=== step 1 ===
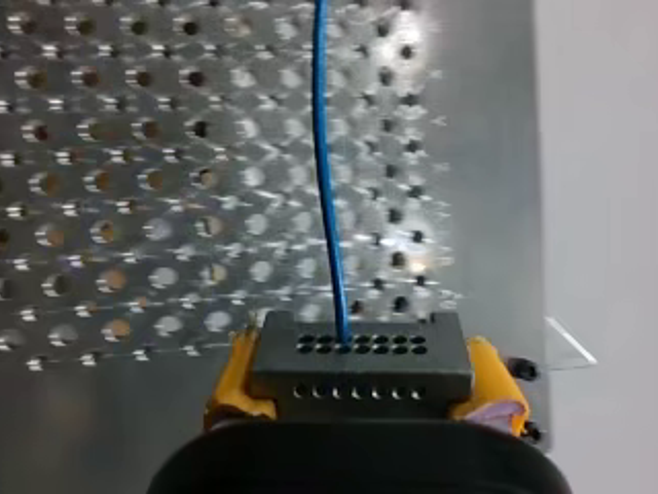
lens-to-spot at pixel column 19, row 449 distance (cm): 25.0
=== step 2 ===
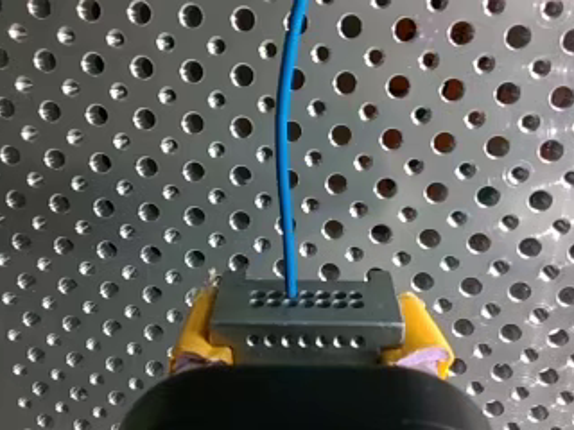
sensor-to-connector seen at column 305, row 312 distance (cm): 11.4
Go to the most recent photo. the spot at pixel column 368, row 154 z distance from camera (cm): 21.6
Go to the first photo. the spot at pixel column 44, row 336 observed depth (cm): 24.9
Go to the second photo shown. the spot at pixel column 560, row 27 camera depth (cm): 19.3
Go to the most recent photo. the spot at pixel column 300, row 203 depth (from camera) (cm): 22.6
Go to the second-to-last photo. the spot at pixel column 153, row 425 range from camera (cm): 25.9
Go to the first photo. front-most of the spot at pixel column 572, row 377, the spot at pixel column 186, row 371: spot at pixel column 186, row 371
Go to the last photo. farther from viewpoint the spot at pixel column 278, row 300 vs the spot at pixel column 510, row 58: spot at pixel column 510, row 58
